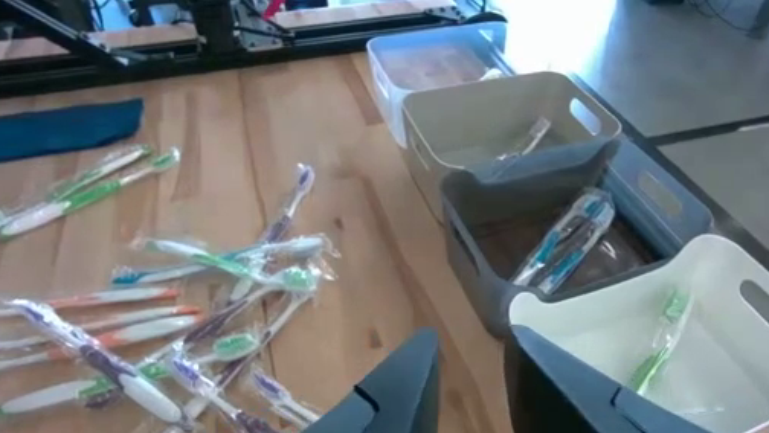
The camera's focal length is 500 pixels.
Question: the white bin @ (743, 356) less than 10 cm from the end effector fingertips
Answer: no

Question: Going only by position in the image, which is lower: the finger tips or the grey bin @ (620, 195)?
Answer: the finger tips

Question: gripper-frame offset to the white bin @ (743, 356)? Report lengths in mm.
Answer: right 231 mm, down 145 mm, forward 241 mm

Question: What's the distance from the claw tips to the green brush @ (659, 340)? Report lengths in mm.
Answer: approximately 329 mm

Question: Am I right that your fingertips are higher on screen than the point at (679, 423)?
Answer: yes

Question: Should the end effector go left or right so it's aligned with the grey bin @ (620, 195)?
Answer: right

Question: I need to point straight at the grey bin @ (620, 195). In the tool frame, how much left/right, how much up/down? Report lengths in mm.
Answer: right 169 mm, down 49 mm

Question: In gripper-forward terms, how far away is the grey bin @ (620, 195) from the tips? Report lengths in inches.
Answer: approximately 15.0 in

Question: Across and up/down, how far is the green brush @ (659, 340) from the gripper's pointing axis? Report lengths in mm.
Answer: right 166 mm, down 136 mm

